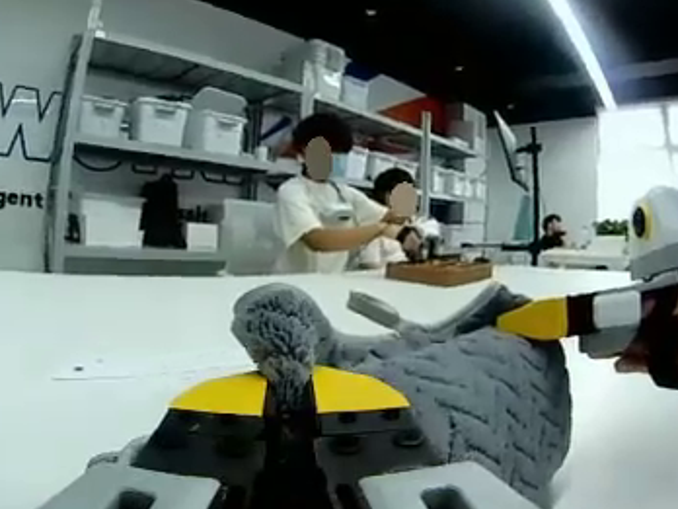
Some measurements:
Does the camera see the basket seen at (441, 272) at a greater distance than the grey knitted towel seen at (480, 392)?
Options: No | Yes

Yes

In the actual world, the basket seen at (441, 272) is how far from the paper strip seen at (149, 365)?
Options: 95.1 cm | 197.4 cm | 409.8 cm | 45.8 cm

95.1 cm

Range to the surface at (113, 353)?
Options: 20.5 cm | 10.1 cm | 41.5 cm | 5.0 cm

41.5 cm

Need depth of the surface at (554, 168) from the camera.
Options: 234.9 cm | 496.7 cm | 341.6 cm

496.7 cm

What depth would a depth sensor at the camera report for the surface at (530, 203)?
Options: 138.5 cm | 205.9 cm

205.9 cm

